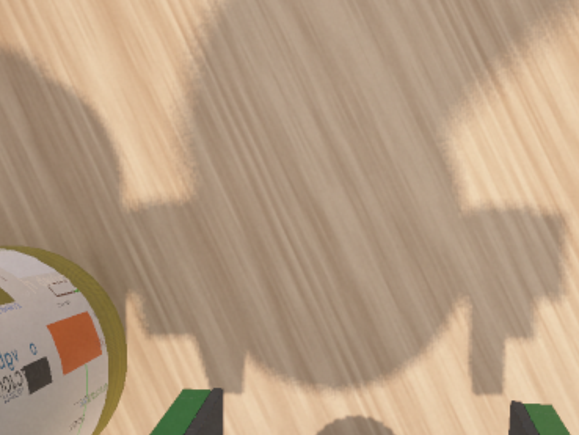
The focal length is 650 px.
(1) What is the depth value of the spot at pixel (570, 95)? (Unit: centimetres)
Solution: 17.5 centimetres or so.
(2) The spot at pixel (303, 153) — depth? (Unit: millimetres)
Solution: That's 180 millimetres.
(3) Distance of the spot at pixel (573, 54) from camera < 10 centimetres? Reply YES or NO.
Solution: NO.
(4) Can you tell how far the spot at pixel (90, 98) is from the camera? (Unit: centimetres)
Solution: I'd estimate 18.4 centimetres.
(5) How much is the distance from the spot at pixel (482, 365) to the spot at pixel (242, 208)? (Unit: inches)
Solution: ~3.1 inches
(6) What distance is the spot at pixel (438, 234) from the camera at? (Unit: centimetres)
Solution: It's 17.7 centimetres away.
